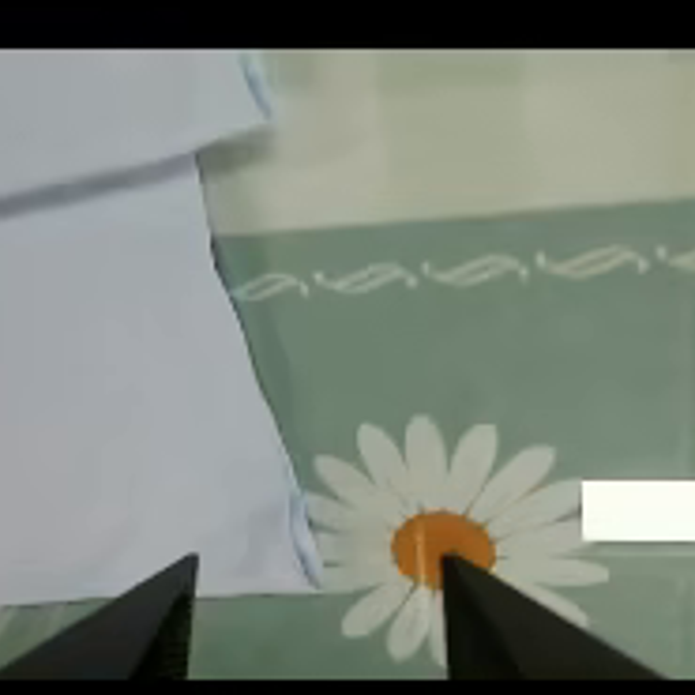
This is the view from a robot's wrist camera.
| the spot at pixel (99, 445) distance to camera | 33 centimeters |
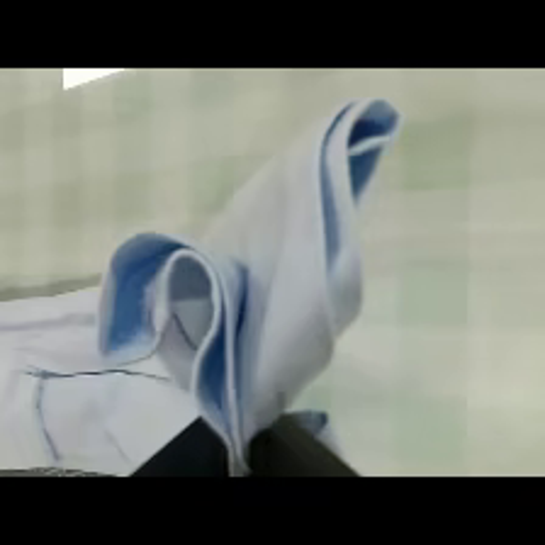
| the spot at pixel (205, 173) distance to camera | 39 centimeters |
